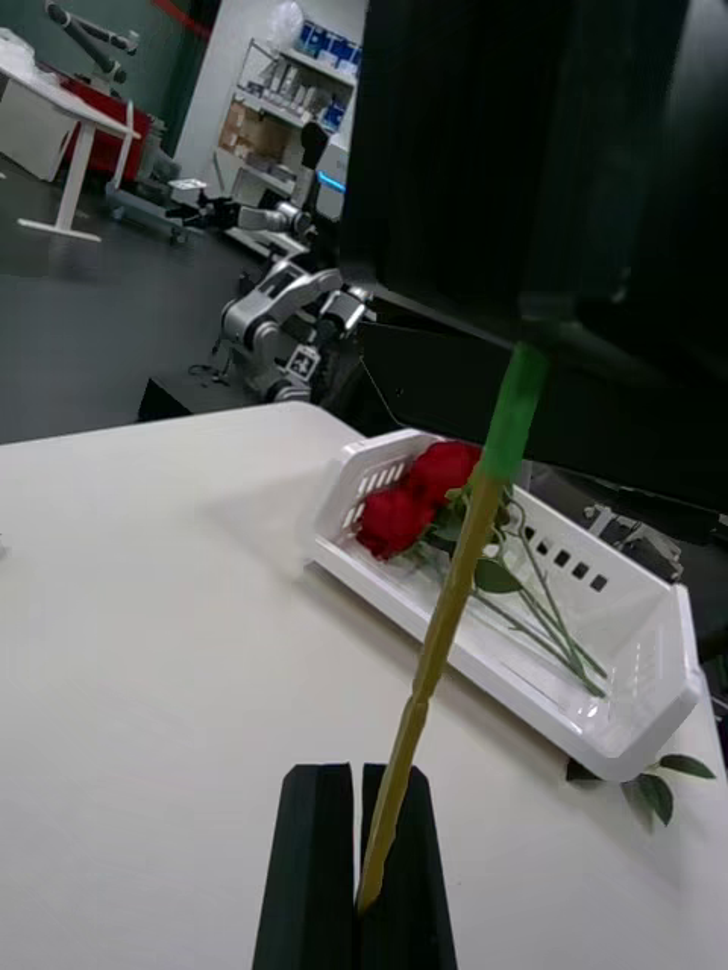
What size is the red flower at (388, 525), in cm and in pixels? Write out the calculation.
True span ≈ 7.4 cm
Edges: (372, 551), (410, 494)
Span in pixels = √((410 − 372)² + (551 − 494)²) = 69 px
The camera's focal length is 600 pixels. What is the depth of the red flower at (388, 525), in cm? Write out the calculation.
Depth = focal length × true span ÷ span in pixels = 600 × 7.4 ÷ 69 = 64.3 cm
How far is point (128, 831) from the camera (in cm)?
30.5
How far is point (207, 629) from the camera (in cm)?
45.3
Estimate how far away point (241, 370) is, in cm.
220.6
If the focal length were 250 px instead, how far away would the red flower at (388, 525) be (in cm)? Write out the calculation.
Depth = focal length × true span ÷ span in pixels = 250 × 7.4 ÷ 69 = 26.8 cm
